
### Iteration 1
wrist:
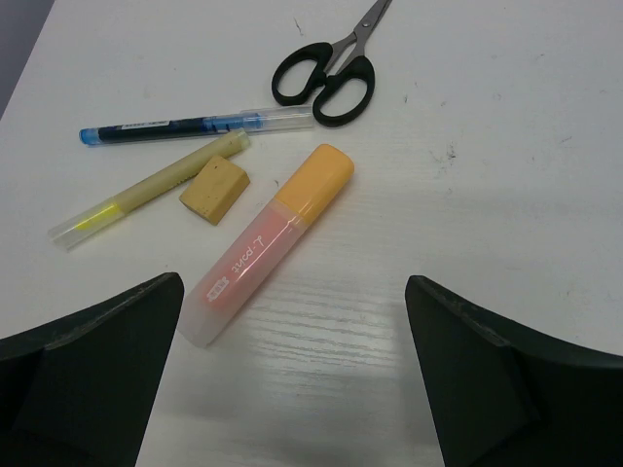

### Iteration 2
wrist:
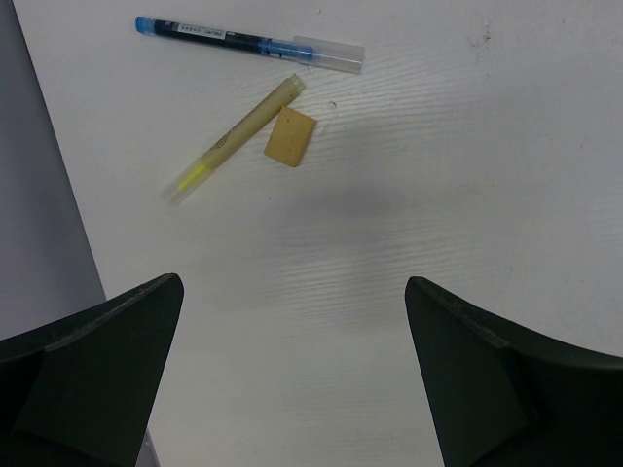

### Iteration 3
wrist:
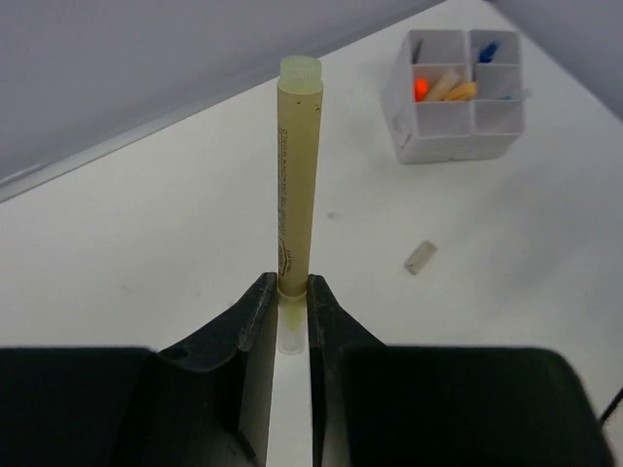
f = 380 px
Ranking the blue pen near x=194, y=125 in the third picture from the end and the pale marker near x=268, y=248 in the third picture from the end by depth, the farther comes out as the blue pen.
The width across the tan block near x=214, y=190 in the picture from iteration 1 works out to thirty-three millimetres.
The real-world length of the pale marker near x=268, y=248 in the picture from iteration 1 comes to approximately one hundred eighteen millimetres.
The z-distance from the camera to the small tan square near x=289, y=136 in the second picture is two hundred thirty-four millimetres.
